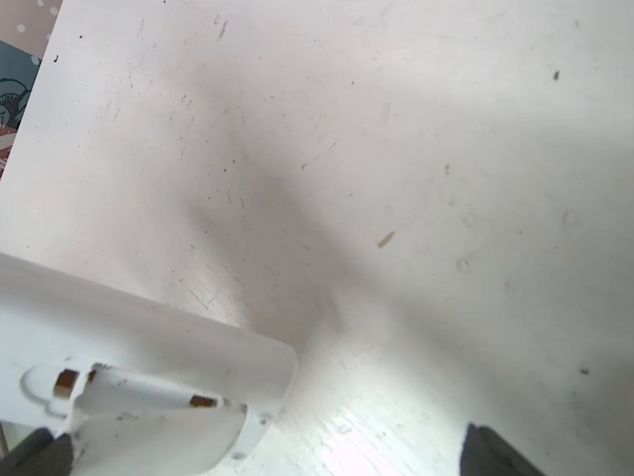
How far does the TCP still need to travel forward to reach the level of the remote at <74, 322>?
Estimated 0.025m.

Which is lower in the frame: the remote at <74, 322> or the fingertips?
In the frame, the fingertips appear lower than the remote at <74, 322>.

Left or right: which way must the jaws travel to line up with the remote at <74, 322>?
The answer is left.

